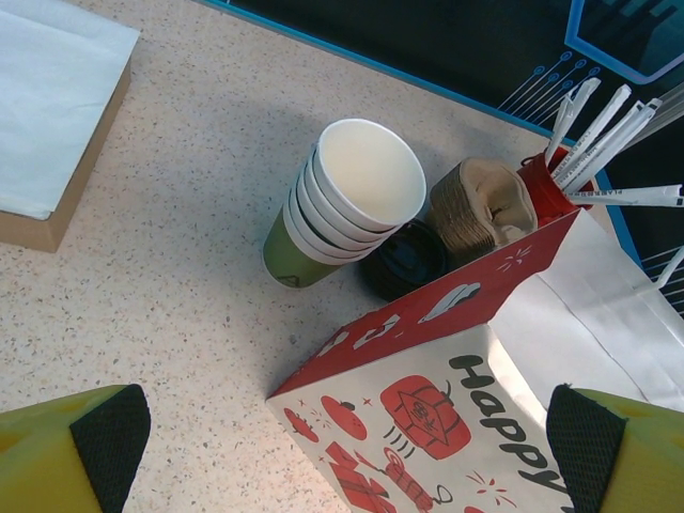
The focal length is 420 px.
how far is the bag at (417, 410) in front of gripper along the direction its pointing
Approx. 82 mm.
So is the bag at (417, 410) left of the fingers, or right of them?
Right.
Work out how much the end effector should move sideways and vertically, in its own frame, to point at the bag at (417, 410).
Right by 35 mm / down by 89 mm.
